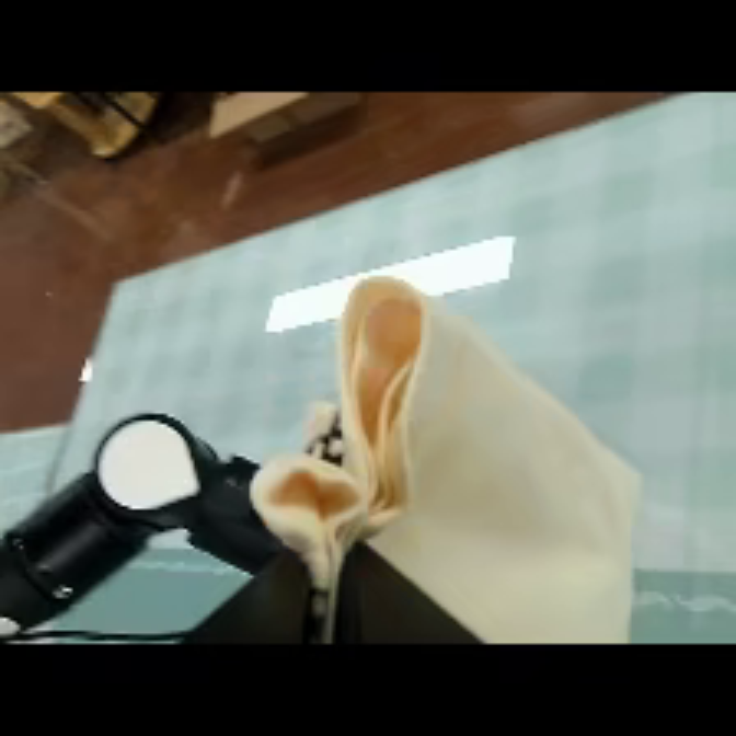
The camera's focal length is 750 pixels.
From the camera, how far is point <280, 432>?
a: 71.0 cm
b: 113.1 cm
a
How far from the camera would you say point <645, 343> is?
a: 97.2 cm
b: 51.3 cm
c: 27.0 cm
b
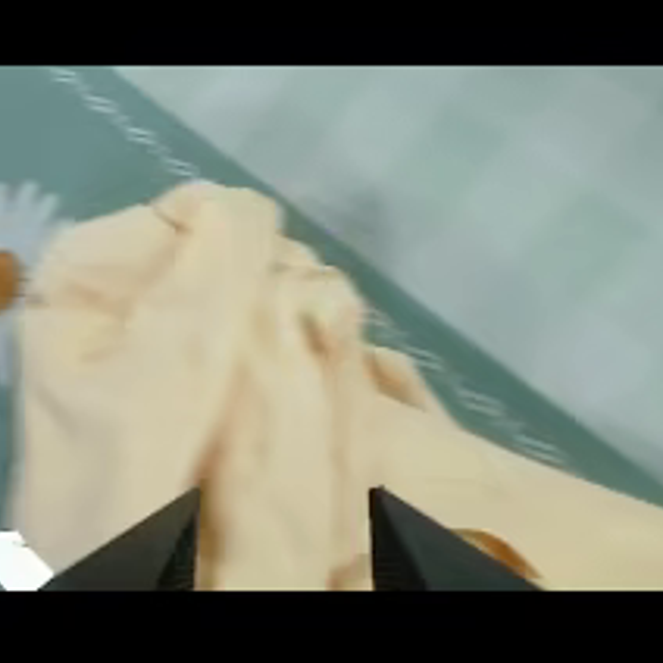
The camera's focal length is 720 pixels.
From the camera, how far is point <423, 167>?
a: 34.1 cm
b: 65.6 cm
a
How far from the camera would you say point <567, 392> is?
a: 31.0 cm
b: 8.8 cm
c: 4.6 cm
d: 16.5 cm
a
